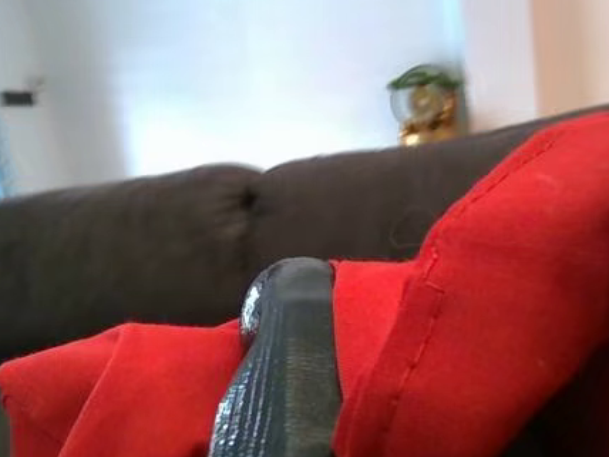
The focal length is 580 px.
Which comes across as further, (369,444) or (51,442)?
(51,442)

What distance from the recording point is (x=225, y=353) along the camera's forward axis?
0.301ft

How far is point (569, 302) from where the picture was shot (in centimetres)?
5.5

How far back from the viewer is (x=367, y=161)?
68.2 centimetres

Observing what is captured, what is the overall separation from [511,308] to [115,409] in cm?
5.5

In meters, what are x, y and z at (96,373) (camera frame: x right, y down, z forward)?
(-0.033, 0.023, 0.092)

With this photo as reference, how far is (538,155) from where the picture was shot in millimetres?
65

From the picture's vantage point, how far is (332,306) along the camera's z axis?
73mm

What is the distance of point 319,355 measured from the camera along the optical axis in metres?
0.064

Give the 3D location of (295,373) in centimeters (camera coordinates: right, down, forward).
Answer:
(-0.1, 1.5, 6.1)

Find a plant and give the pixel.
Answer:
(426, 101)

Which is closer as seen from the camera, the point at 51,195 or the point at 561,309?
the point at 561,309

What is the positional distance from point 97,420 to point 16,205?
2.771ft

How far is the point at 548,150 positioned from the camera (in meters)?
0.065

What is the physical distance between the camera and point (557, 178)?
0.197 ft

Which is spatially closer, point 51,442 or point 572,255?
point 572,255
